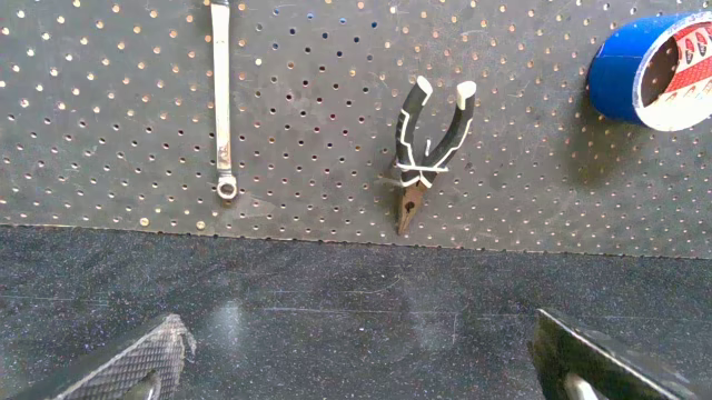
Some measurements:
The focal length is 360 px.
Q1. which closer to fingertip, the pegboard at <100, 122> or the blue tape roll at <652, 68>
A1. The closer one is the pegboard.

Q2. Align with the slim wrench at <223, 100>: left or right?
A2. That's left.

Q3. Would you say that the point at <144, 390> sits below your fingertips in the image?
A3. Yes.

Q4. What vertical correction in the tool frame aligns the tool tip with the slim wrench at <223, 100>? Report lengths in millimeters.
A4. 16mm up.

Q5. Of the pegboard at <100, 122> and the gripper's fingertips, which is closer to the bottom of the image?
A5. The gripper's fingertips are closer to the bottom edge than the pegboard at <100, 122>.

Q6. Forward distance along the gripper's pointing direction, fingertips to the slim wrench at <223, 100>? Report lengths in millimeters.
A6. Still 224mm.

